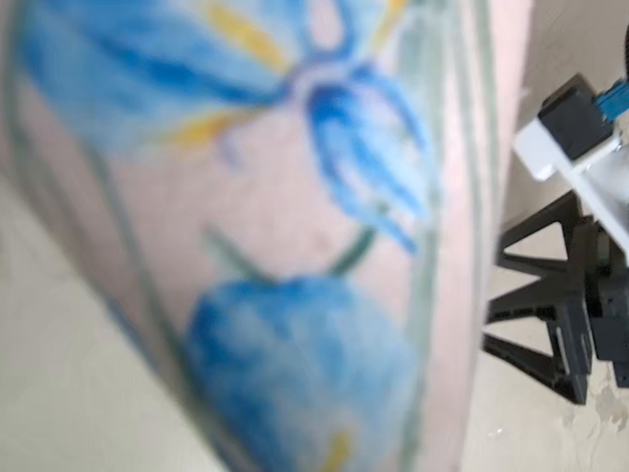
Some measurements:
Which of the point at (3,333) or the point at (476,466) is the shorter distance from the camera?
The point at (3,333)
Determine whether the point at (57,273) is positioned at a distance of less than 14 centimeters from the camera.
No
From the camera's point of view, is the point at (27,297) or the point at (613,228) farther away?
The point at (27,297)
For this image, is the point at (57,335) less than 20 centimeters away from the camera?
No
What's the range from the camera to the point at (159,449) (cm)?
Approximately 28.9 centimeters
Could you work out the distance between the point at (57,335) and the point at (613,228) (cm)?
Approximately 28.8 centimeters
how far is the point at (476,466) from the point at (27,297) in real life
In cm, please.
Approximately 29.8 centimeters
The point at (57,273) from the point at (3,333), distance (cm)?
Approximately 3.3 centimeters
